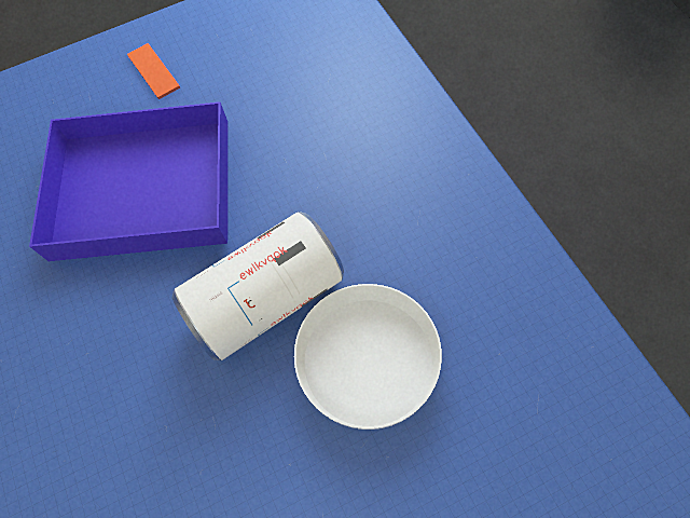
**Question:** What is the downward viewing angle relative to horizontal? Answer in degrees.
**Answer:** 65 deg

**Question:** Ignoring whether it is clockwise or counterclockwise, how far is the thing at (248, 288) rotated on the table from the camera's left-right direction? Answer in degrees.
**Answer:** 35 deg

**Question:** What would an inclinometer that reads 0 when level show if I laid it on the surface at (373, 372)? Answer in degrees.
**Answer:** 0 deg

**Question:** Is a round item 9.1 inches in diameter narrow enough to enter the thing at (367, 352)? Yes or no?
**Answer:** no

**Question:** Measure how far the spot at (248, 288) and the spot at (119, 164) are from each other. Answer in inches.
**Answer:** 8.9 inches

